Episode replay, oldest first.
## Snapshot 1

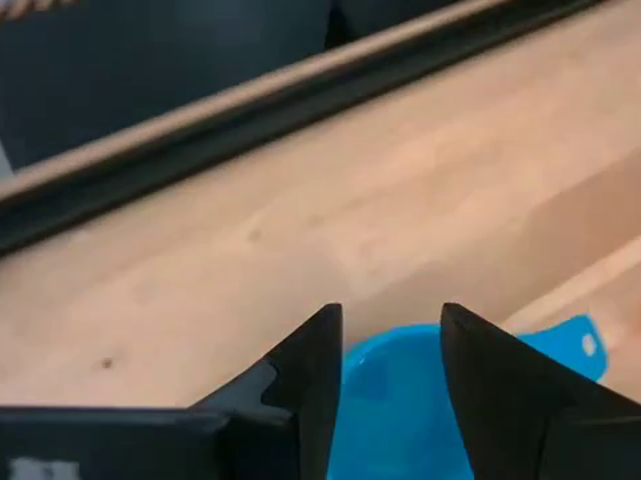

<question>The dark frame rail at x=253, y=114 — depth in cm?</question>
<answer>The camera depth at the dark frame rail at x=253, y=114 is 22.4 cm.</answer>
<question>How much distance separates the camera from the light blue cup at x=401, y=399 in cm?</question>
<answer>The distance from the camera to the light blue cup at x=401, y=399 is 21.2 cm.</answer>
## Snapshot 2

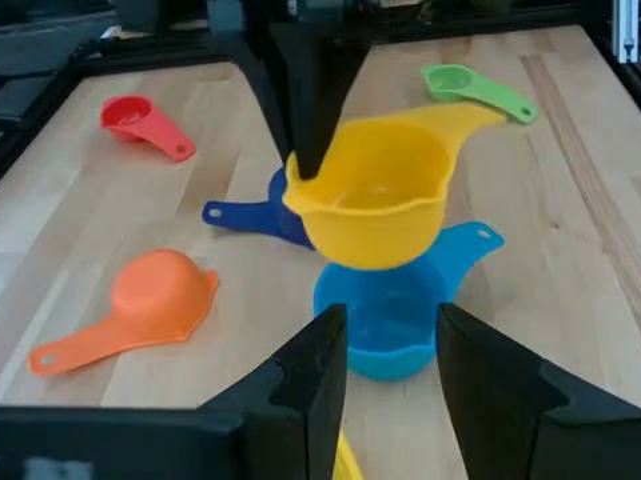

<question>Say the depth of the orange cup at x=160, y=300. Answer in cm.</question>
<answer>The orange cup at x=160, y=300 appears at a camera distance of 32.2 cm.</answer>
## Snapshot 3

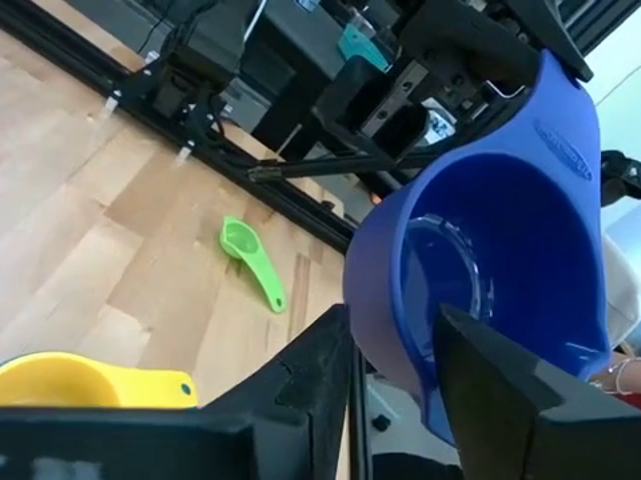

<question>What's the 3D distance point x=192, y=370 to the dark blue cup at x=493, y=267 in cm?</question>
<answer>The distance of point x=192, y=370 from the dark blue cup at x=493, y=267 is about 32.6 cm.</answer>
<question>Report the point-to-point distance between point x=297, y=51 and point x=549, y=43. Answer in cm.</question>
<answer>In the real scene, point x=297, y=51 and point x=549, y=43 are separated by 89.0 cm, point to point.</answer>
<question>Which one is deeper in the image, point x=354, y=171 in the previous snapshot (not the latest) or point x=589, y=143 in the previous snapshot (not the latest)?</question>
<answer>From the camera's viewpoint, the farther of point x=589, y=143 in the previous snapshot (not the latest) and point x=354, y=171 in the previous snapshot (not the latest) is point x=589, y=143 in the previous snapshot (not the latest).</answer>
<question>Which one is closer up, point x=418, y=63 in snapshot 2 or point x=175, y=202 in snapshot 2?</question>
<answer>Comparing how far point x=418, y=63 in snapshot 2 and point x=175, y=202 in snapshot 2 are from the camera, the nearer is point x=175, y=202 in snapshot 2.</answer>
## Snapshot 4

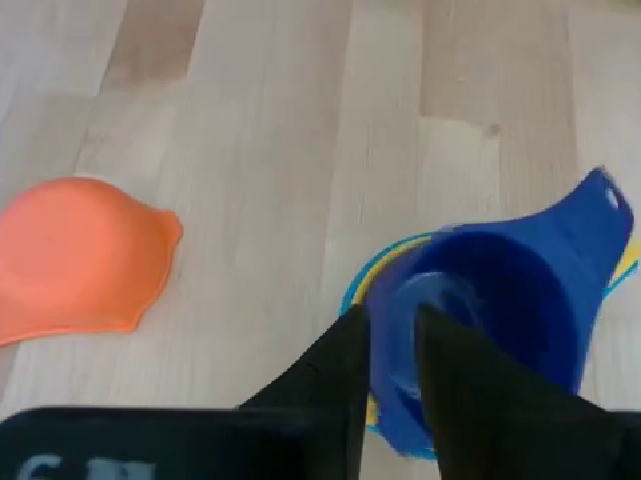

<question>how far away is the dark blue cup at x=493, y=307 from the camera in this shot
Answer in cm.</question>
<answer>The camera's distance to the dark blue cup at x=493, y=307 comes out to 17.7 cm.</answer>
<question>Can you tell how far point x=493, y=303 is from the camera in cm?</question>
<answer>The camera is separated from point x=493, y=303 by 17.7 cm.</answer>
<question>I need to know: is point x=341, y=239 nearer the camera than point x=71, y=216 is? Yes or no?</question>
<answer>no</answer>
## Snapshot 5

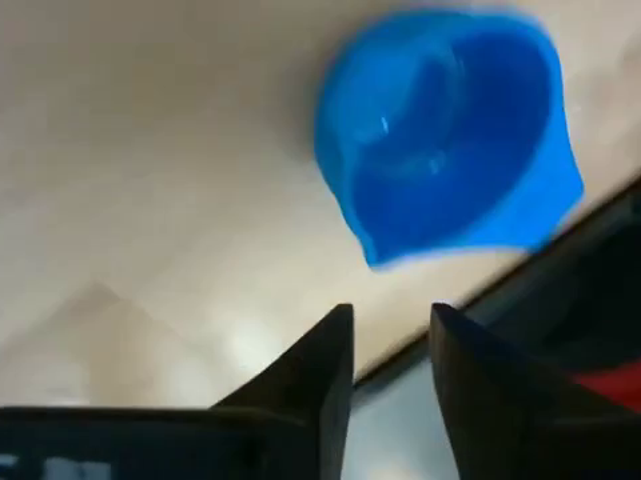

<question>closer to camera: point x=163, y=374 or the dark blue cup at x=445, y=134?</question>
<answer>Weighing point x=163, y=374 against the dark blue cup at x=445, y=134 for camera distance, the nearer is the dark blue cup at x=445, y=134.</answer>
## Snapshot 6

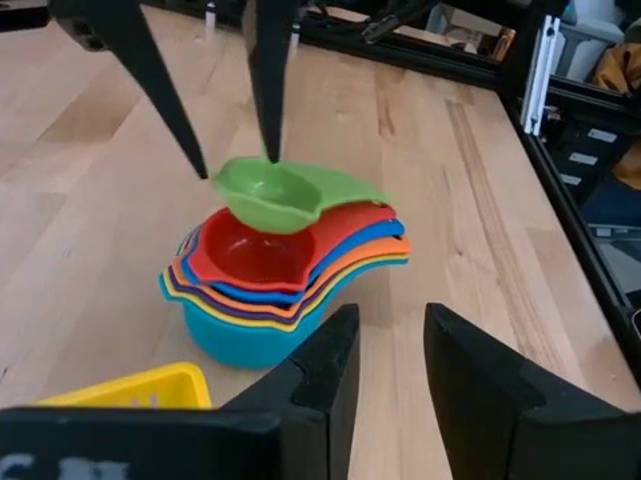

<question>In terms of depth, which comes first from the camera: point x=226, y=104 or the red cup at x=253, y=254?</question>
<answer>Measured from the camera, the closer of point x=226, y=104 and the red cup at x=253, y=254 is the red cup at x=253, y=254.</answer>
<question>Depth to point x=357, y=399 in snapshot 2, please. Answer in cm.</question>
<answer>Point x=357, y=399 in snapshot 2 lies at roughly 28.2 cm from the camera.</answer>
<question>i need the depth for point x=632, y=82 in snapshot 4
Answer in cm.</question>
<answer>The depth of point x=632, y=82 in snapshot 4 is 25.9 cm.</answer>
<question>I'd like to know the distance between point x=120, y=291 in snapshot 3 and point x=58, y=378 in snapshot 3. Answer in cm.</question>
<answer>A string stretched from point x=120, y=291 in snapshot 3 to point x=58, y=378 in snapshot 3 would measure 13.4 cm.</answer>
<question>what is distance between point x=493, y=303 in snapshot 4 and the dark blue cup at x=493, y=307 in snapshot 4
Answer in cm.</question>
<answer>Going straight from point x=493, y=303 in snapshot 4 to the dark blue cup at x=493, y=307 in snapshot 4 covers 0.2 cm.</answer>
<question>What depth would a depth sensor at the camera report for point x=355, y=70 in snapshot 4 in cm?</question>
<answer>The estimated depth of point x=355, y=70 in snapshot 4 from the camera is 26.4 cm.</answer>
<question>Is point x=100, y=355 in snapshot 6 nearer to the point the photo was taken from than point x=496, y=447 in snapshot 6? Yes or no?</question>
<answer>no</answer>
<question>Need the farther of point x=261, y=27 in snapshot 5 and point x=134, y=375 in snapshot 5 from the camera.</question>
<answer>Between point x=261, y=27 in snapshot 5 and point x=134, y=375 in snapshot 5, the greater distance from the camera belongs to point x=134, y=375 in snapshot 5.</answer>
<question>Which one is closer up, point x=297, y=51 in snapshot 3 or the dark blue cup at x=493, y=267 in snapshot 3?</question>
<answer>Between point x=297, y=51 in snapshot 3 and the dark blue cup at x=493, y=267 in snapshot 3, the one more in the foreground is the dark blue cup at x=493, y=267 in snapshot 3.</answer>
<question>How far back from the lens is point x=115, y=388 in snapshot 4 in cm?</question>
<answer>The camera sees point x=115, y=388 in snapshot 4 at a depth of 20.8 cm.</answer>
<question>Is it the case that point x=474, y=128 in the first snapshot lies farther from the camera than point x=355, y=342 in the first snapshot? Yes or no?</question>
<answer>yes</answer>
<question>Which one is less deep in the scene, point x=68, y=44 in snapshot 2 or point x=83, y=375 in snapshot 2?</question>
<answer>Comparing point x=68, y=44 in snapshot 2 with point x=83, y=375 in snapshot 2, the nearer to the camera is point x=83, y=375 in snapshot 2.</answer>
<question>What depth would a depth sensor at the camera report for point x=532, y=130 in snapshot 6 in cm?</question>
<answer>Point x=532, y=130 in snapshot 6 appears at a camera distance of 54.4 cm.</answer>
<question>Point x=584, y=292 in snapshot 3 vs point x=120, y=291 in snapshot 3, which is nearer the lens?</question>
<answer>Of point x=584, y=292 in snapshot 3 and point x=120, y=291 in snapshot 3, nearest the camera position is point x=584, y=292 in snapshot 3.</answer>
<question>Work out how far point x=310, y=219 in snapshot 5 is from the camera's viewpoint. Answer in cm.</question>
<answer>The z-distance from the camera to point x=310, y=219 in snapshot 5 is 14.6 cm.</answer>
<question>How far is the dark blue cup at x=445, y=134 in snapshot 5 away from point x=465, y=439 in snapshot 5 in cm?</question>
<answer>The estimated distance from point x=465, y=439 in snapshot 5 to the dark blue cup at x=445, y=134 in snapshot 5 is 8.9 cm.</answer>
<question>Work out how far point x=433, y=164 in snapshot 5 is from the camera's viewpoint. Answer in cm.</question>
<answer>Relative to the camera, point x=433, y=164 in snapshot 5 sits at a depth of 13.4 cm.</answer>
